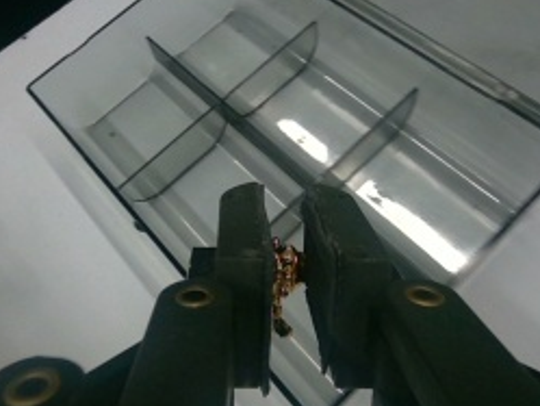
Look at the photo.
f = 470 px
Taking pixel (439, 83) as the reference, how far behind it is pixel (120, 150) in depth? 4.8 centimetres
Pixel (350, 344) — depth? 8.0 centimetres
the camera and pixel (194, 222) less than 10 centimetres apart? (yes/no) no
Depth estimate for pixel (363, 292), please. 7.7 centimetres
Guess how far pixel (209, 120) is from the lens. 20.8 centimetres
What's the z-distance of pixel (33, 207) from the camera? 23.1 centimetres
